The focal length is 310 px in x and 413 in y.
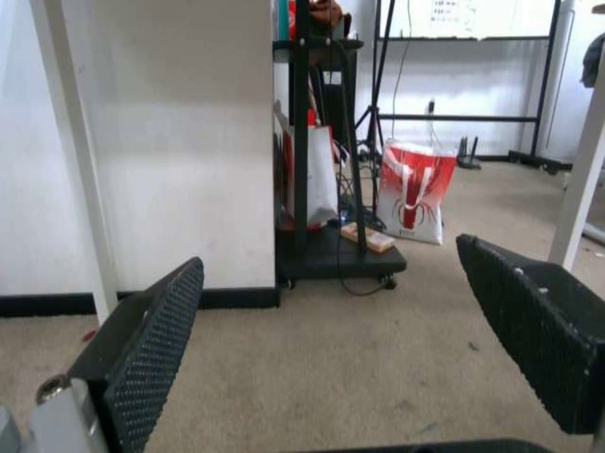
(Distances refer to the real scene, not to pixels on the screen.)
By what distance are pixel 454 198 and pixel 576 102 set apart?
1.579m

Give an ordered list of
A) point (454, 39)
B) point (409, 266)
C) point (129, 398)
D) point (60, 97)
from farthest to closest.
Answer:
point (454, 39) > point (409, 266) > point (60, 97) > point (129, 398)

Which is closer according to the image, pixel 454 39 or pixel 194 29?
pixel 194 29

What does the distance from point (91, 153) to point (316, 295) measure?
661 mm

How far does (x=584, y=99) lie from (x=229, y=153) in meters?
3.064

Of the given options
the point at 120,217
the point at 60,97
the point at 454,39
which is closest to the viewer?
the point at 60,97

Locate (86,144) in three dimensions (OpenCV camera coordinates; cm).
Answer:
(-48.9, -15.1, 68.3)

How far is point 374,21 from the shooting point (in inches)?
94.94

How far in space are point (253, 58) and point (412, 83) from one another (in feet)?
7.781

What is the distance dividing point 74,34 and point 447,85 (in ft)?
9.276

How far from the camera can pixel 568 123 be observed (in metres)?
2.524

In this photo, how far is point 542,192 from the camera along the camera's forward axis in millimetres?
2063

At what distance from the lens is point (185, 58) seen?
0.703 meters

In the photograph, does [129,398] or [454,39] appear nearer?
[129,398]

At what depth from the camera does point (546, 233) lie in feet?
4.677

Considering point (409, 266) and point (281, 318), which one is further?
point (409, 266)

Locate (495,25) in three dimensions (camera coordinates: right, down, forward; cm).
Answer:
(150.2, -122.0, 236.1)

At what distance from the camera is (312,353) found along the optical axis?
0.732 meters

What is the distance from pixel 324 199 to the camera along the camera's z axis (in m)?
1.042

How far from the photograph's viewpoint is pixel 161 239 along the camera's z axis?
80.9 centimetres

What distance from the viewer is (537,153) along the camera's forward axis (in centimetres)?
269.2

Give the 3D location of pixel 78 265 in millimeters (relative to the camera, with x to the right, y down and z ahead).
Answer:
(-603, 66, 813)

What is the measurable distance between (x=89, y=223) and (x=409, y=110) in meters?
2.664
